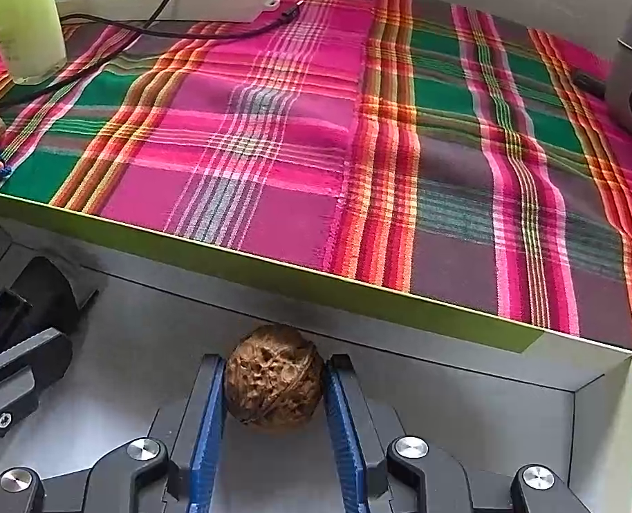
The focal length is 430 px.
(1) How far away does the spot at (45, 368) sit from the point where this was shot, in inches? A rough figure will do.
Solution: About 4 in
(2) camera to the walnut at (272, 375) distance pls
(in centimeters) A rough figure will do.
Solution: About 11 cm
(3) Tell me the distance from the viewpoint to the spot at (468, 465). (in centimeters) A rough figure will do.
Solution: About 12 cm
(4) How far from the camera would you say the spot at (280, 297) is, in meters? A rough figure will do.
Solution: About 0.13 m
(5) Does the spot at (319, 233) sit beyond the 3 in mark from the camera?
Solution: Yes
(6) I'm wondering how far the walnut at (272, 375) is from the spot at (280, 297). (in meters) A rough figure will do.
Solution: About 0.03 m
